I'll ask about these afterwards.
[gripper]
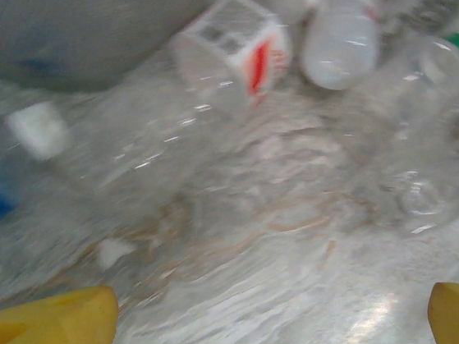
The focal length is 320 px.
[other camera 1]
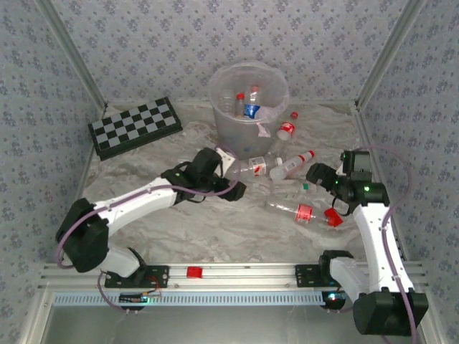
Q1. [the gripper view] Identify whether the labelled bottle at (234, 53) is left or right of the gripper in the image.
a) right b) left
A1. b

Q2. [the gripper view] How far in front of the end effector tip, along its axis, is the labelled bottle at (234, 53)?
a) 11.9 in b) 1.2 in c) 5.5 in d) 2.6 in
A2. c

